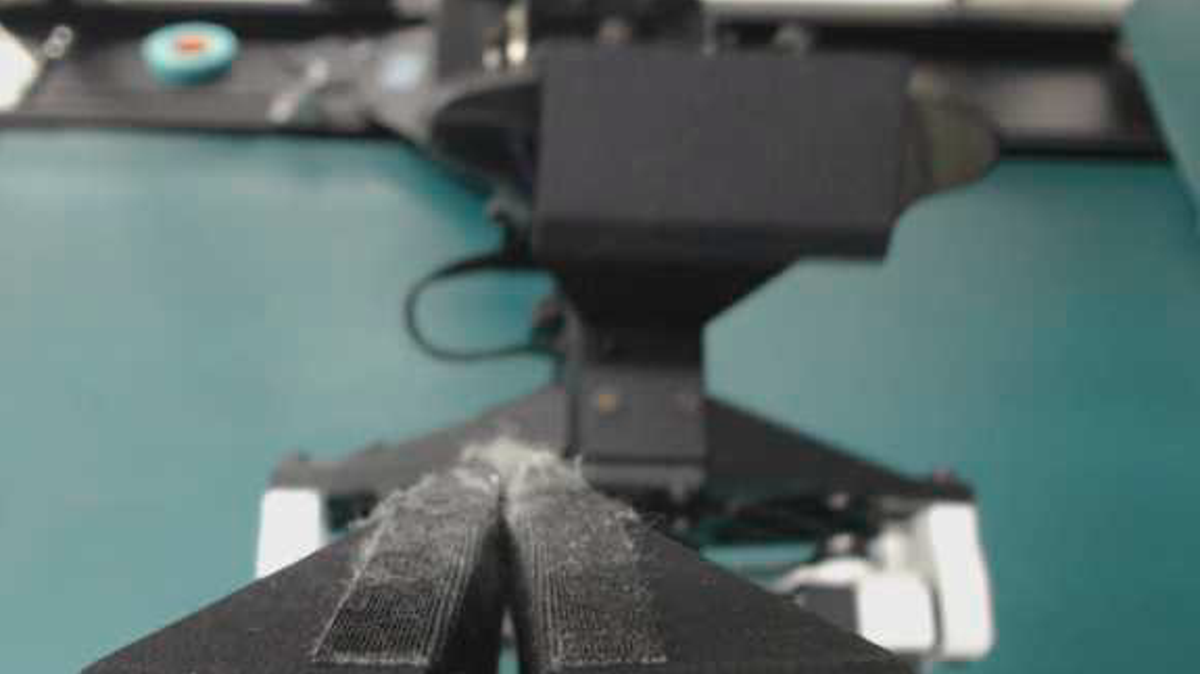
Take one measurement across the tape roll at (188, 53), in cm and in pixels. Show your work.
Real size ≈ 6.0 cm
Edges: (140, 54), (236, 54)
Size in the image = 236 - 140 = 96 px
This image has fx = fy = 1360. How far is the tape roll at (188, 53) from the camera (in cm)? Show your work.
Depth = focal length × real size / size in the image = 1360 × 6.0 / 96 = 85.0 cm
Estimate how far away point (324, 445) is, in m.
0.57
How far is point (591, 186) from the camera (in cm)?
21.0
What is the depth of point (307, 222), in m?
0.71
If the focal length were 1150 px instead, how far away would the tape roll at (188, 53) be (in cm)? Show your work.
Depth = focal length × real size / size in the image = 1150 × 6.0 / 96 = 71.9 cm
